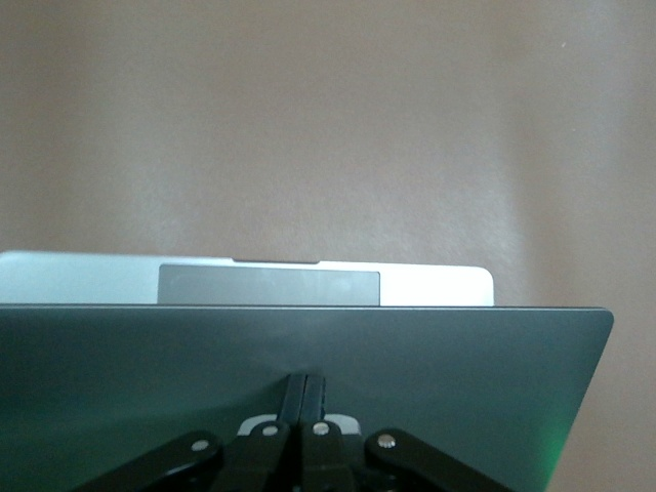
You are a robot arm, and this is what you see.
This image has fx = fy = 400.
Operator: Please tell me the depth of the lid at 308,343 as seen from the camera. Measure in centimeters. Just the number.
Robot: 15.0
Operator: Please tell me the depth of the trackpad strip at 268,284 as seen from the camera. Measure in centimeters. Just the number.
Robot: 24.4
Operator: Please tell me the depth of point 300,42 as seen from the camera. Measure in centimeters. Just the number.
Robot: 27.3
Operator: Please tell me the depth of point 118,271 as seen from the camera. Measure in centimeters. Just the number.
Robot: 22.5
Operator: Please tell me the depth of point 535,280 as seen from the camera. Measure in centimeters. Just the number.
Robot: 29.4
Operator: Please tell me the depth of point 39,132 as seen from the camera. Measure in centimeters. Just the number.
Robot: 22.7
